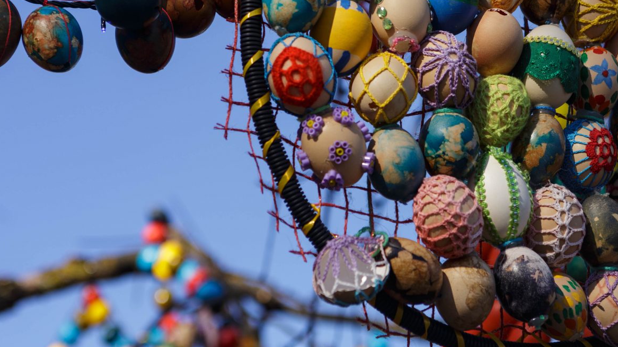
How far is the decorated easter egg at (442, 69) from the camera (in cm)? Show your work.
Endpoints: (445, 31), (445, 107)
Real size ≈ 23.0 cm
Size in the image = 107 - 31 = 76 px
Focal length ≈ 1200 px
Depth = focal length · real size / size in the image = 1200 · 23.0 / 76 = 363.2 cm
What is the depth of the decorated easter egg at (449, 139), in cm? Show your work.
Endpoints: (450, 108), (450, 175)
Real size ≈ 19.9 cm
Size in the image = 175 - 108 = 67 px
Depth = focal length · real size / size in the image = 1200 · 19.9 / 67 = 356.4 cm
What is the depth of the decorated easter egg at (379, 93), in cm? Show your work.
Endpoints: (382, 51), (382, 125)
Real size ≈ 21.7 cm
Size in the image = 125 - 51 = 74 px
Depth = focal length · real size / size in the image = 1200 · 21.7 / 74 = 351.9 cm
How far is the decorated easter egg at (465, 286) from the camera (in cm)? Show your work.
Endpoints: (465, 255), (465, 330)
Real size ≈ 21.9 cm
Size in the image = 330 - 255 = 75 px
Depth = focal length · real size / size in the image = 1200 · 21.9 / 75 = 350.4 cm
